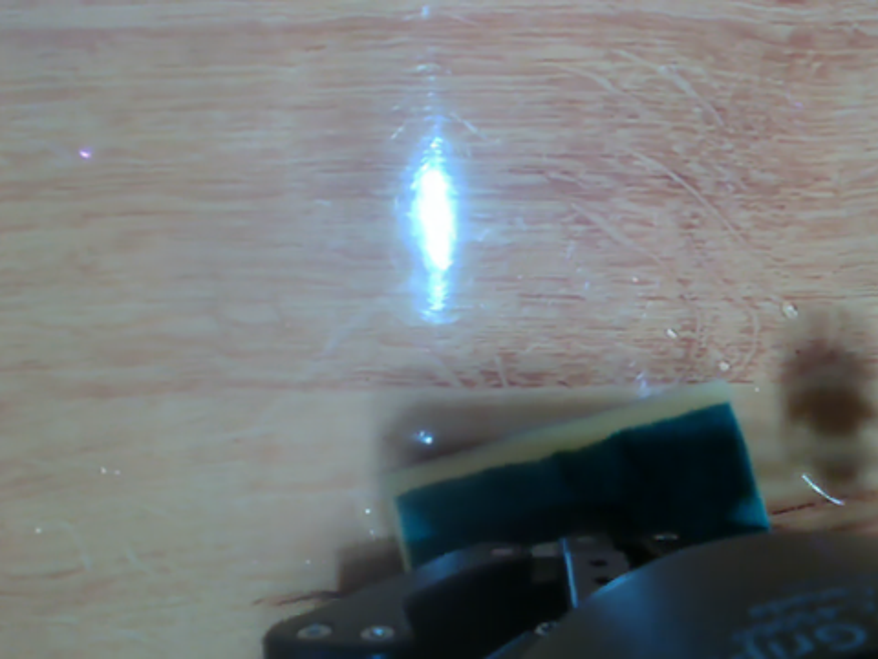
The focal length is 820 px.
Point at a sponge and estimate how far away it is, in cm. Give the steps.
Pixel: (635, 469)
Edges: (400, 540), (747, 453)
Size in the image = √((747 − 400)² + (540 − 453)²) = 358 px
True size ≈ 9.4 cm
Depth = focal length × true size ÷ size in the image = 820 × 9.4 ÷ 358 = 21.5 cm
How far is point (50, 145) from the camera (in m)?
0.228
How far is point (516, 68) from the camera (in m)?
0.231
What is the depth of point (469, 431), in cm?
23.3
